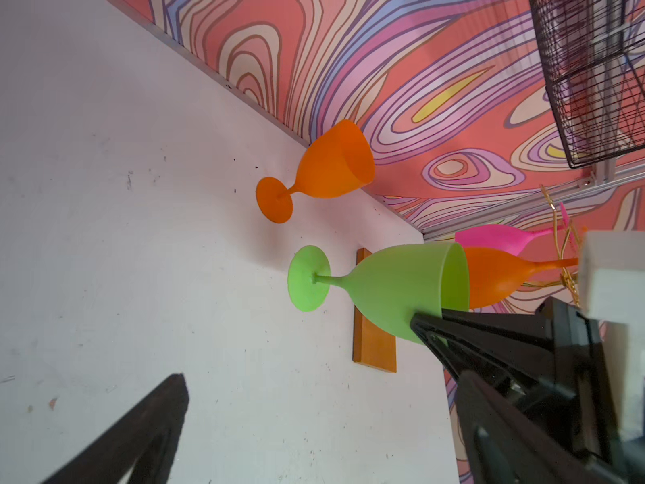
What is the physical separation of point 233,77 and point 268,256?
297 mm

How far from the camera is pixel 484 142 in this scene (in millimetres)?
607

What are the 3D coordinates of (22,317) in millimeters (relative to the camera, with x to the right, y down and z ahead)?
(-240, 56, 212)

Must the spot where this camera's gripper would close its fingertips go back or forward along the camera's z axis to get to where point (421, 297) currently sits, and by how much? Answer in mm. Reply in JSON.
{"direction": "forward", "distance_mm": 107}

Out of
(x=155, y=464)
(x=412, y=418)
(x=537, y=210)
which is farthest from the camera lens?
(x=537, y=210)

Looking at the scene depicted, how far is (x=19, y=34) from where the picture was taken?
25.3 cm

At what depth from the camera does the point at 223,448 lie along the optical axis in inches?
11.69

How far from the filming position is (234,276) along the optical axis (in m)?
0.358

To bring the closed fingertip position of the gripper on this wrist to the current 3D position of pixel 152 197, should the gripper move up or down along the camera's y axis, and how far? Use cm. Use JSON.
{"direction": "up", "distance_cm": 9.7}

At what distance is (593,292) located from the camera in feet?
0.394

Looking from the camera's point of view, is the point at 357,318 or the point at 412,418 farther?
the point at 412,418

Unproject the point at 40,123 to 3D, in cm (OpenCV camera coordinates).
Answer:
(-26.7, -10.5, 24.8)

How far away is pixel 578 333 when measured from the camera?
17.0cm

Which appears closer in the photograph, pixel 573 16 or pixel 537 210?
pixel 573 16

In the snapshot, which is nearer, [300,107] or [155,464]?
[155,464]

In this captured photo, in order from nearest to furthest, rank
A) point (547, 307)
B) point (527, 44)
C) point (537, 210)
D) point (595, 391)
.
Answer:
point (595, 391) → point (547, 307) → point (527, 44) → point (537, 210)

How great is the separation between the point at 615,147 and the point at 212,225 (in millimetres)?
785

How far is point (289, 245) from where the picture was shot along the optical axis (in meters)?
0.447

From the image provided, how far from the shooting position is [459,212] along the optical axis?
85.9 centimetres

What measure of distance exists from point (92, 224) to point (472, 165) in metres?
0.743

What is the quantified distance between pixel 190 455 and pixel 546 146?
0.829 meters

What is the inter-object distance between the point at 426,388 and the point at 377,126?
1.896ft

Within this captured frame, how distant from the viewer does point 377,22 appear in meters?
0.396

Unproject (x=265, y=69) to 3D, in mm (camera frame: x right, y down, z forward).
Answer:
(-96, -271, 448)

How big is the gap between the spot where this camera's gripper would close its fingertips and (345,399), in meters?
0.410

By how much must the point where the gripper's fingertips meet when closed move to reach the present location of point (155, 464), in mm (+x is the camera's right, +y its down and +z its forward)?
(-47, 12, -15)

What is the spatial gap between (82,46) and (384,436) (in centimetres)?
68.9
